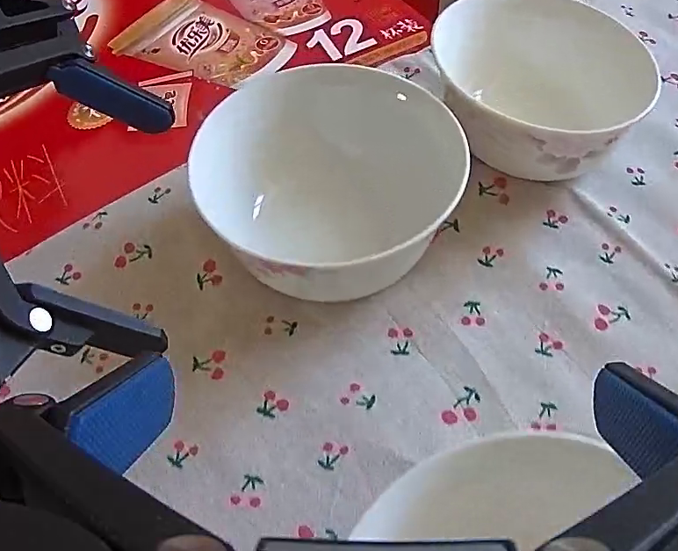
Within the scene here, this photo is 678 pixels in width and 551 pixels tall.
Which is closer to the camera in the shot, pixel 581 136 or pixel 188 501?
pixel 188 501

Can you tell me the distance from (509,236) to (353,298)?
81 mm

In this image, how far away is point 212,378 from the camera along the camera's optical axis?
0.256m

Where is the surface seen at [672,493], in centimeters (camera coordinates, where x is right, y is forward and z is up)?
(3.9, 6.8, -2.7)

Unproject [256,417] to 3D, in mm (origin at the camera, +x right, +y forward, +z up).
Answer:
(-32, 247, -55)

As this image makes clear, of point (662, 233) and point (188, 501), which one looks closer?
point (188, 501)

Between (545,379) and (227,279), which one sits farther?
(227,279)

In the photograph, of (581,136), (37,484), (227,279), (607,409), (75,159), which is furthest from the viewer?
(75,159)

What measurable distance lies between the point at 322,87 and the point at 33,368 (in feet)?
0.581

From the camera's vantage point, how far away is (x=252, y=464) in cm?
23.6

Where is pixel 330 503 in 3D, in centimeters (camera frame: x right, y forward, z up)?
(-0.4, 22.7, -8.3)

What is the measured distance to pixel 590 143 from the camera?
25.7 cm

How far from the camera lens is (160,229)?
297 millimetres

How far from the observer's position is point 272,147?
287mm

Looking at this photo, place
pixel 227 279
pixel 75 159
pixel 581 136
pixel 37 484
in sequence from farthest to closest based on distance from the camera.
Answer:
pixel 75 159 > pixel 227 279 > pixel 581 136 > pixel 37 484

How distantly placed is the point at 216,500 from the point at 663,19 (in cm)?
39.8

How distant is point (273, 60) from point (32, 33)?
19.6 centimetres

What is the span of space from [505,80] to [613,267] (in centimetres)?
11.8

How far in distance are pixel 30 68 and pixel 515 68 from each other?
23.8 cm

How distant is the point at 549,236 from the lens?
28.8 cm

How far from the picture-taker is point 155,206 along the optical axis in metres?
0.305

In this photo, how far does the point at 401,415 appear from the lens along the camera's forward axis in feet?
0.804

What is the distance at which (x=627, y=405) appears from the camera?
0.124 metres
